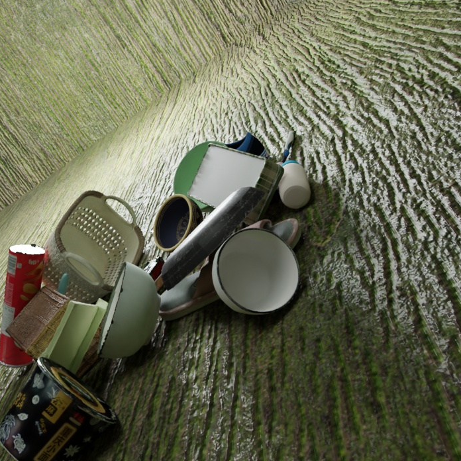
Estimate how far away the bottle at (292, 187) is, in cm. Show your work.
Endpoints: (287, 160), (299, 208)
Real size ~ 8.6 cm
Size in the image = sqrt((299 - 287)**2 + (208 - 160)**2) = 49 px
Focal length ~ 610 px
Depth = focal length * real size / size in the image = 610 * 8.6 / 49 = 107.1 cm
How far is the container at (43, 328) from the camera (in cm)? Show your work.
Endpoints: (25, 305), (94, 366)
Real size ~ 16.2 cm
Size in the image = sqrt((94 - 25)**2 + (366 - 305)**2) = 92 px
Depth = focal length * real size / size in the image = 610 * 16.2 / 92 = 107.4 cm
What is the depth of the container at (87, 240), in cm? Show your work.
Endpoints: (125, 201), (66, 296)
Real size ~ 23.3 cm
Size in the image = sqrt((125 - 66)**2 + (296 - 201)**2) = 112 px
Depth = focal length * real size / size in the image = 610 * 23.3 / 112 = 126.9 cm
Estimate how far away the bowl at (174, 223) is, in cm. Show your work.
Endpoints: (193, 200), (154, 242)
Real size ~ 11.0 cm
Size in the image = sqrt((193 - 154)**2 + (242 - 200)**2) = 57 px
Depth = focal length * real size / size in the image = 610 * 11.0 / 57 = 117.7 cm
